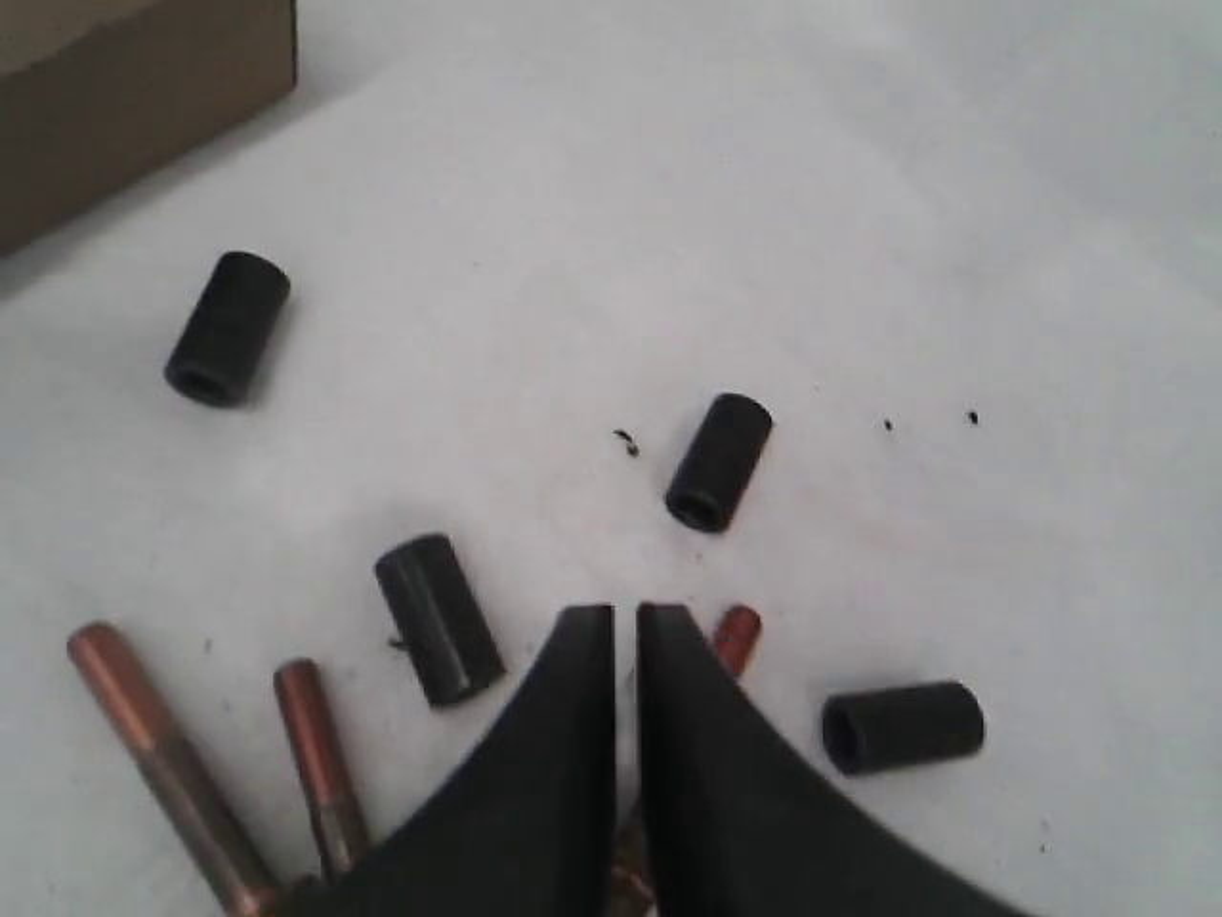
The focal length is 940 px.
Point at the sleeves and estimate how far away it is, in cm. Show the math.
Pixel: (720, 461)
Opposite edges: (689, 527), (748, 397)
Apparent span = √((748 − 689)² + (527 − 397)²) = 143 px
Actual span ≈ 3.8 cm
Distance = focal length × actual span / apparent span = 940 × 3.8 / 143 = 25.0 cm
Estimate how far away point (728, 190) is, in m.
0.301
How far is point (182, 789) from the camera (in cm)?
17.7
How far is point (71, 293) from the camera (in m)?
0.222
